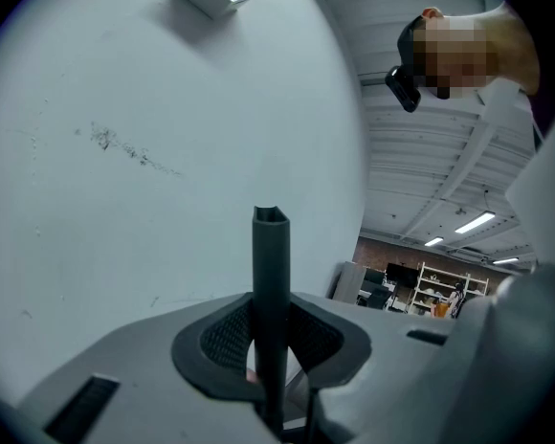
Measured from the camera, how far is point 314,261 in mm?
521

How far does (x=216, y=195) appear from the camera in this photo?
178 mm

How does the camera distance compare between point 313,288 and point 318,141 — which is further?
point 313,288

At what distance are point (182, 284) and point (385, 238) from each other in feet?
22.135

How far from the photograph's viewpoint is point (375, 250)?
536.8 cm

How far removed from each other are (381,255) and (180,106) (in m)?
6.828

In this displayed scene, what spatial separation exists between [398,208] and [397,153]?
6.717 ft

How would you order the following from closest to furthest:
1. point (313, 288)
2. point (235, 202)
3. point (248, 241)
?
point (235, 202) < point (248, 241) < point (313, 288)

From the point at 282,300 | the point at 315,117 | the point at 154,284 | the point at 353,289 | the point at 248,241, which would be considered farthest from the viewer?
the point at 353,289

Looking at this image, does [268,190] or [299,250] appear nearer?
[268,190]

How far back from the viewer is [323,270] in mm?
654

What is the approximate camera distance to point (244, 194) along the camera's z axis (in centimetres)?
21.4

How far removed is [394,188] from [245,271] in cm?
345.4

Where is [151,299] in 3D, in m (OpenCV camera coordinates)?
(-0.147, 0.092, 0.122)

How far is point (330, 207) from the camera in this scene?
561 mm

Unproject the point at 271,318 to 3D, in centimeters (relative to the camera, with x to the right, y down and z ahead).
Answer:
(-0.4, 6.4, 8.5)

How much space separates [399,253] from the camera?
191.33 inches

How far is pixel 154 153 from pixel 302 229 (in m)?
0.355

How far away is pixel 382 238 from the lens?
5.197 meters

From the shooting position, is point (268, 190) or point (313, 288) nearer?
point (268, 190)

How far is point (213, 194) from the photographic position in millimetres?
175

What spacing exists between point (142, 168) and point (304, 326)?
19.1 centimetres

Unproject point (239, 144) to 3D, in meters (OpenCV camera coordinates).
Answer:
(-0.053, -0.111, 0.190)
